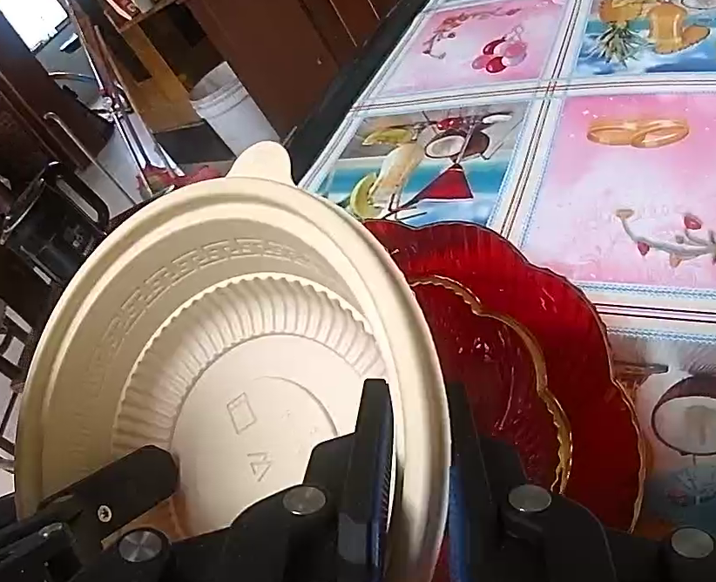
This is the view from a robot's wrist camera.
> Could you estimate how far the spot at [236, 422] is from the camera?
6.8in
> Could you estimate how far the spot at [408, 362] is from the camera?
4.0in
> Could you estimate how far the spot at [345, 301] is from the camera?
5.7in
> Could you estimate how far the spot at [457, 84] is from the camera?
13.3in
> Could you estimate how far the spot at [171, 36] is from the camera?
73.5in
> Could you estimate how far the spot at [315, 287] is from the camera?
6.2in
